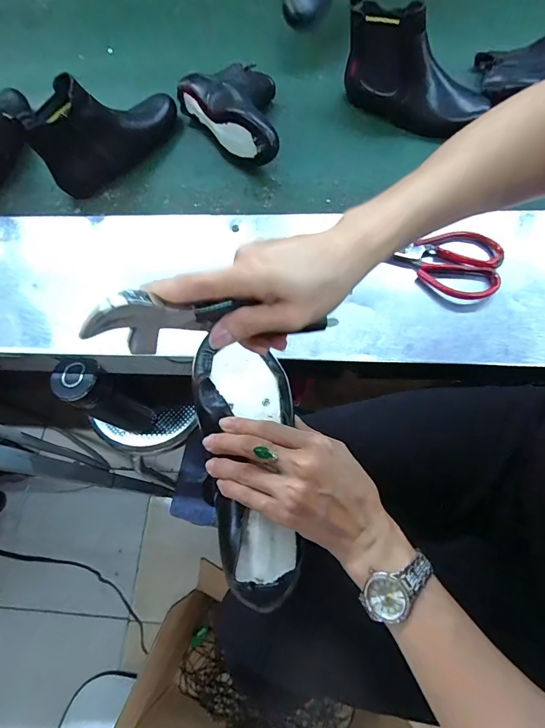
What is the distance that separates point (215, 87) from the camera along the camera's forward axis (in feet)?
2.072

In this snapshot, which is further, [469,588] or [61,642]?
[61,642]

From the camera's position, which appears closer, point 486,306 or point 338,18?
point 486,306

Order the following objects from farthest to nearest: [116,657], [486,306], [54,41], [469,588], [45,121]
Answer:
[116,657], [54,41], [45,121], [486,306], [469,588]

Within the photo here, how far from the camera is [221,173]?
25.06 inches

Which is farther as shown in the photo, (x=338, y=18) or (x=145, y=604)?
(x=145, y=604)

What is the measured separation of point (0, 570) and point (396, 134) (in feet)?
4.966

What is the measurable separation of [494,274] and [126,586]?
119.3 cm

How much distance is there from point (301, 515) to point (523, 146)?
0.960ft

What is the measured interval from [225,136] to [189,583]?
1156 mm

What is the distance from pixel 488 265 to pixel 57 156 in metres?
0.634

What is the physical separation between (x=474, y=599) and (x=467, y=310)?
329 mm

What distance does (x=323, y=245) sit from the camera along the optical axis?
250 mm

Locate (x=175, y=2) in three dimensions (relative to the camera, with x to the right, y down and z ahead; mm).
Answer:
(-218, -812, 859)

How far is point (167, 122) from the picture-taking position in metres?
0.676

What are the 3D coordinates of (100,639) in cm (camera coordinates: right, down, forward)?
(-47.6, 76.3, 106.7)

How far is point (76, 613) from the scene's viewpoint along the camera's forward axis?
109.4cm

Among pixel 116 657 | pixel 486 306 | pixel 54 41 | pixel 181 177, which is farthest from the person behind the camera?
pixel 116 657

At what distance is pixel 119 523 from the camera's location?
1.188 metres

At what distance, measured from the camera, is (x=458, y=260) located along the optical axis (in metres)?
0.493

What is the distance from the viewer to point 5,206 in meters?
0.659

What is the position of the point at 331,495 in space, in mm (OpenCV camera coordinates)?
(41, 91, 262)

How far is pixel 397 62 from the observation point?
0.591 meters
